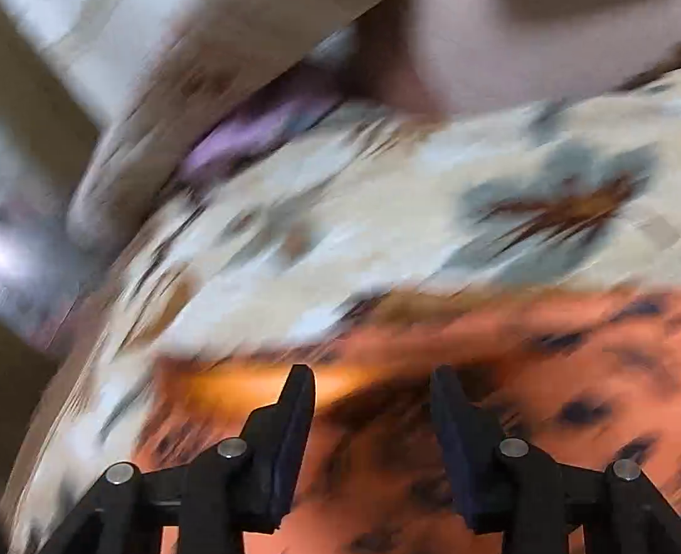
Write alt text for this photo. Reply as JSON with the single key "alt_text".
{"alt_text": "Blurry wrist-camera view of black gripper fingers over orange fabric with dark spots, lying on a cream floral cloth."}
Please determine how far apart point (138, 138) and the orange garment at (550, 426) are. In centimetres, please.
46.6 cm
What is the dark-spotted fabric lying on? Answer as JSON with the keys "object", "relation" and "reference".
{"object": "dark-spotted fabric", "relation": "on", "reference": "cream cloth with a floral pattern"}
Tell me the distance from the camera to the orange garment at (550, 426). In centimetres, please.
13.1 cm
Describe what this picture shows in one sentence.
A motion-blurred view shows two black gripper fingers above an orange fabric with dark spots, which lies on a cream cloth printed with flowers.
